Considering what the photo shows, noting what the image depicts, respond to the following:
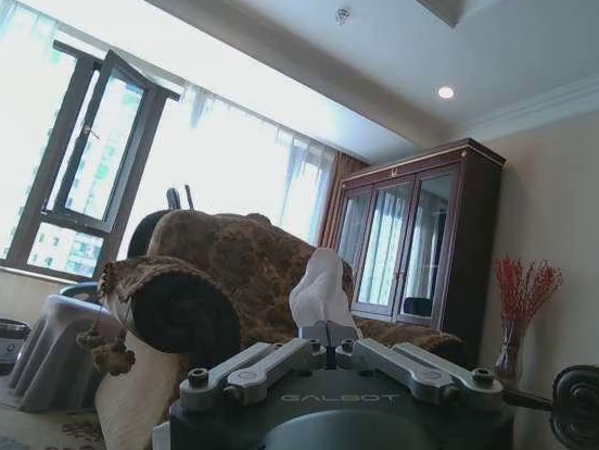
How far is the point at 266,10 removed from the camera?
2852mm

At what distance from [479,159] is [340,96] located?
1.159 meters

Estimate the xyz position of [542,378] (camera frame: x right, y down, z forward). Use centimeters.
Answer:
(143.8, 91.1, 245.5)

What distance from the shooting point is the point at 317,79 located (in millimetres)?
3255

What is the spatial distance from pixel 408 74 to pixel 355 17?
26.03 inches

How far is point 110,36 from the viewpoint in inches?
124.03

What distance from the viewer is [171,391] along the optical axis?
1.038 m

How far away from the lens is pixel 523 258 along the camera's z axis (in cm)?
280.0

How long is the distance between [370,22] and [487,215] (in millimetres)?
1547

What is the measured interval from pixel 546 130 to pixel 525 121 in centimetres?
21.7

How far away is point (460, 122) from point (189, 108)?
2334 millimetres

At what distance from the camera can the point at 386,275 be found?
3377mm

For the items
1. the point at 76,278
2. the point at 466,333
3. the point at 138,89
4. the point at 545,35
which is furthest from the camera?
the point at 138,89

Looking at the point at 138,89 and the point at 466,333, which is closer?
the point at 466,333

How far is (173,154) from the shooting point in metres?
3.705

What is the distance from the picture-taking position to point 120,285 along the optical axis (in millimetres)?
1101

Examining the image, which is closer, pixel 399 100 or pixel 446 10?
pixel 446 10

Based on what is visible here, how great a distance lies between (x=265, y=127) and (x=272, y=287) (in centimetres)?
258.0

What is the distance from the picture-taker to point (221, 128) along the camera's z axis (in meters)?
3.837

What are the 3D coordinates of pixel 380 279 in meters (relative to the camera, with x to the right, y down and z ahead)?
(0.658, 0.446, 3.441)

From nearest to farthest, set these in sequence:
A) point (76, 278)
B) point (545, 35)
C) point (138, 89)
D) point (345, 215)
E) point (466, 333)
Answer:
point (545, 35)
point (466, 333)
point (76, 278)
point (138, 89)
point (345, 215)

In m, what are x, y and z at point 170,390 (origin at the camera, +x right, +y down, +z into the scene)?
(-0.321, 0.414, 1.050)

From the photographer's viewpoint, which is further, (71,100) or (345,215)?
(345,215)
